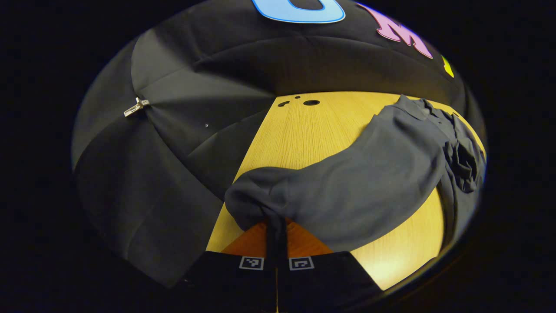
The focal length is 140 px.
For pixel <313, 217> and pixel <356, 98>, which is farther from the camera? Answer: Pixel <356, 98>, by depth.
Tell me the distance from the viewpoint to pixel <212, 71>. Answer: Close to 15.0 in.
How far into the scene is pixel <383, 115>, counting from the camera? Answer: The depth is 10.2 in.
Which one is farther, camera-wise: pixel <223, 139> or pixel <297, 245>? Answer: Farther: pixel <223, 139>
Estimate depth: pixel <365, 96>. Answer: 15.3 in.
Not the pixel distance, the real one: how far is pixel <313, 217> from pixel <297, 245>? Answer: Best guess: 2.1 in.
Find the distance between pixel <365, 96> and pixel <383, 115>. Answer: Looks like 7.7 in.
